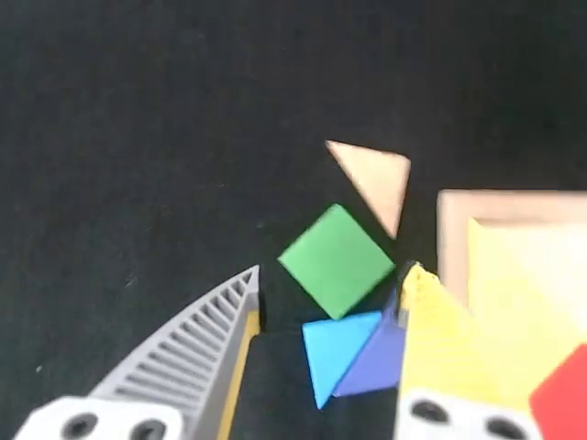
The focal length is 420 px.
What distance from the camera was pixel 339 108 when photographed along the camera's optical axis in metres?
0.183

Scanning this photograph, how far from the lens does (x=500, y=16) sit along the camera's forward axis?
0.599 feet

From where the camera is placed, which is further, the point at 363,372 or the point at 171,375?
the point at 363,372

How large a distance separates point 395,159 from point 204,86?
0.089 m

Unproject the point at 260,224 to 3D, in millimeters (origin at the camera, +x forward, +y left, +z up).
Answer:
(182, 10, -4)

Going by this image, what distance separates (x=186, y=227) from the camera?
7.18 inches

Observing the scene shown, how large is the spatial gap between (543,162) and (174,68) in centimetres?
16.6

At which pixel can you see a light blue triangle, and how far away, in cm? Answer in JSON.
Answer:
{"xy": [332, 352], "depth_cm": 17.7}

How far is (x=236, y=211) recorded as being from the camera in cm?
18.2

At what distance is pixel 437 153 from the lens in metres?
0.182

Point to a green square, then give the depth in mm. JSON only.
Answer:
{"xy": [337, 261], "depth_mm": 176}

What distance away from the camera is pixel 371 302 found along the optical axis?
18.0 cm

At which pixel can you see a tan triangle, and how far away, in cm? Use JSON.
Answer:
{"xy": [376, 179], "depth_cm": 17.9}

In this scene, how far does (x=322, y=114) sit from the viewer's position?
7.19 inches

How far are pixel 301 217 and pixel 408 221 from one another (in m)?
0.047

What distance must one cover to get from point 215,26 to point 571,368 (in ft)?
0.682

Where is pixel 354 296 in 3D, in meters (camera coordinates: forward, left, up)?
(0.177, -0.030, -0.035)

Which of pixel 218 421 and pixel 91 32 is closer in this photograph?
pixel 218 421

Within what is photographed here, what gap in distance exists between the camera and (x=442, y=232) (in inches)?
7.01

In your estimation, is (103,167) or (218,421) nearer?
(218,421)
